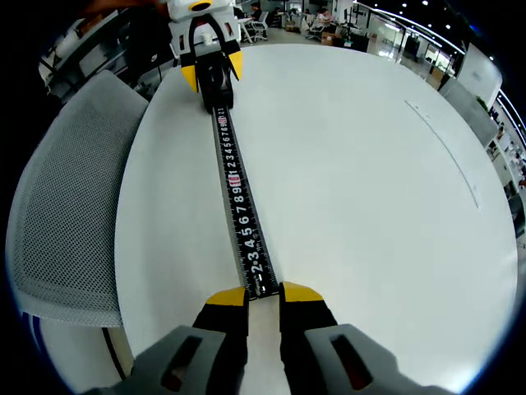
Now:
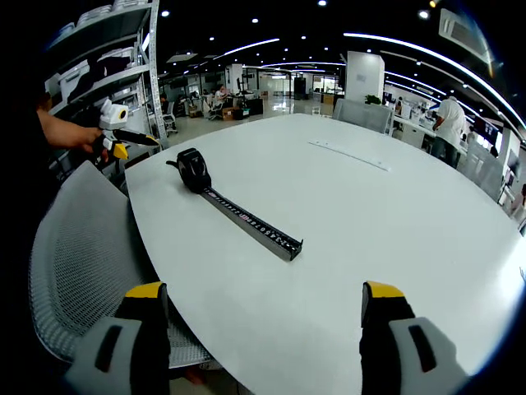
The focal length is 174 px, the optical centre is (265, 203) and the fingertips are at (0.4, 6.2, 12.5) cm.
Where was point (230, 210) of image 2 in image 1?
[224, 156]
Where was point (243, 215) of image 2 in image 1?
[236, 175]
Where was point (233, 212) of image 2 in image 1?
[225, 163]
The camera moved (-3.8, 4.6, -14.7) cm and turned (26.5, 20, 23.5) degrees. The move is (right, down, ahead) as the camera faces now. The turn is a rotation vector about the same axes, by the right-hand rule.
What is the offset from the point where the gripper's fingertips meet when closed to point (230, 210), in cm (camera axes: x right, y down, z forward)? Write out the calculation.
Same point in image 1: (224, 156)
Lens distortion: small
Without the rotation = (224, 156) rotated by (-26.5, -20, -23.5) degrees = (150, 274)
Parallax in x = 150 - 230 = -80 px
Pixels from centre = 150 - 265 = -115 px
Depth = (focal length · move right - pixels from centre · move ahead) / parallax = (174 · (-3.8) - (-115) · (-14.7)) / (-80) = (-661.2 - 1690.5) / (-80) = -2351.7 / (-80) = 29.4 cm
Right of the camera ≈ -6.1 cm
Down from the camera ≈ 1.1 cm
From the fingertips = (right, down, depth) - fingertips = (-6.1, 1.1, 29.4) - (0.4, 6.2, 12.5) = (-6.5, -5.1, 16.9) cm
Between the fingers? no
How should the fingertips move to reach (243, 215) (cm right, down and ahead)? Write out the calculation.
Same point in image 1: (236, 175)
Lens distortion: small
Without the rotation = (236, 175) rotated by (-26.5, -20, -23.5) degrees = (171, 290)
Parallax in y = 290 - 215 = 75 px
Pixels from centre = 290 - 203 = 87 px
Depth = (focal length · move down - pixels from centre · move ahead) / parallax = (174 · 4.6 - 87 · (-14.7)) / 75 = (800.4 - (-1278.9)) / 75 = 2079.3 / 75 = 27.7 cm
Right of the camera = (x - centre x) · depth / focal length = (243 - 265) · 27.7 / 174 = -3.5 cm
Down from the camera = (y - centre y) · depth / focal length = (215 - 203) · 27.7 / 174 = 1.9 cm
From the fingertips = (right, down, depth) - fingertips = (-3.5, 1.9, 27.7) - (0.4, 6.2, 12.5) = (-3.9, -4.3, 15.2) cm
Between the fingers? no
